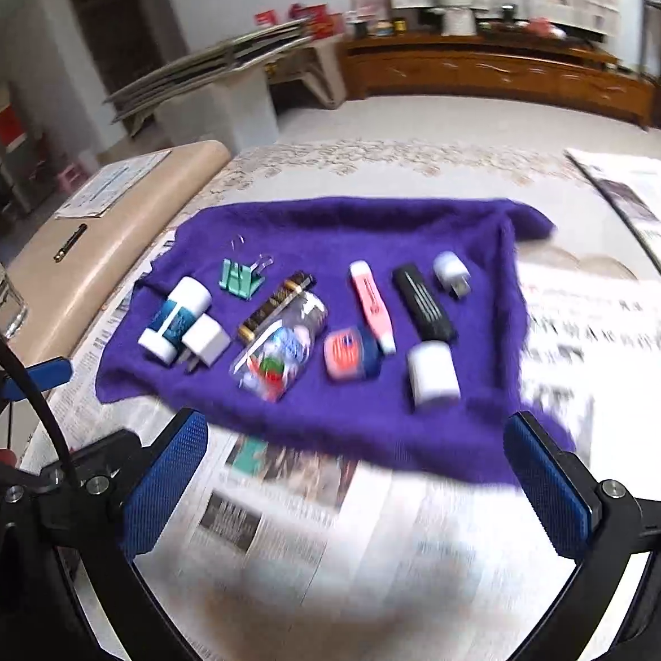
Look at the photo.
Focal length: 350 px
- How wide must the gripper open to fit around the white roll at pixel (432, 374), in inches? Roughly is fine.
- Around 1 inch.
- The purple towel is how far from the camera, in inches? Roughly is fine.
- Around 7 inches.
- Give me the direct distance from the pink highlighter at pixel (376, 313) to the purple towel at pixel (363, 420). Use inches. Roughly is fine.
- Around 4 inches.
